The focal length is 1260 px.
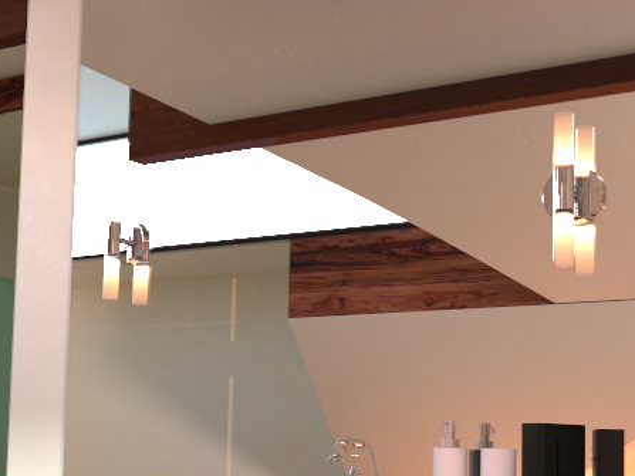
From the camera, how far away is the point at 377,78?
3.12 metres

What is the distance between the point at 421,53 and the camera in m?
3.07

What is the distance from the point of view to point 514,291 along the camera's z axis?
2.82m

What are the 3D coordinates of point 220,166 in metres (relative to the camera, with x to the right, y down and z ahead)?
(-0.25, -0.18, 3.31)

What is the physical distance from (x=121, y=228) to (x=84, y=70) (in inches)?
20.4

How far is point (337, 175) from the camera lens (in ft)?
10.2

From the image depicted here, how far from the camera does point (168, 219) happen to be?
11.1ft

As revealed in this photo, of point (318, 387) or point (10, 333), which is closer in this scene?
point (318, 387)

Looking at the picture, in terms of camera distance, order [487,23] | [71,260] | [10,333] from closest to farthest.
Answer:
[487,23], [71,260], [10,333]

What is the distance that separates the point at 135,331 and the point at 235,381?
1.18ft

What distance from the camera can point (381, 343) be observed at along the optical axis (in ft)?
9.73

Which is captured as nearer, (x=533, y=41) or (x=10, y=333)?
(x=533, y=41)

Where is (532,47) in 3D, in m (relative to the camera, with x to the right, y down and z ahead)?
(0.47, -0.42, 2.93)

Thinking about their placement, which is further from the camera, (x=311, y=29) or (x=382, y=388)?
(x=311, y=29)

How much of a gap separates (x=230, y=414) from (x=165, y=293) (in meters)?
0.39

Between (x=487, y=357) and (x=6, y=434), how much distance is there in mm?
2748

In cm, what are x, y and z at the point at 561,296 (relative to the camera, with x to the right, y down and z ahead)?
(52, 13, 276)

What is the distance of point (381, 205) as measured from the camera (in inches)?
120

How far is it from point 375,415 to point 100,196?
3.54 ft

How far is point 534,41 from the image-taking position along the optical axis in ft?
9.60

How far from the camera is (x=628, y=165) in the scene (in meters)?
2.75

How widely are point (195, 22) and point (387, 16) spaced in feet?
1.94

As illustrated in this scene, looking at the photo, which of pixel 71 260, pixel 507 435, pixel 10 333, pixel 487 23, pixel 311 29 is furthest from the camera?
pixel 10 333
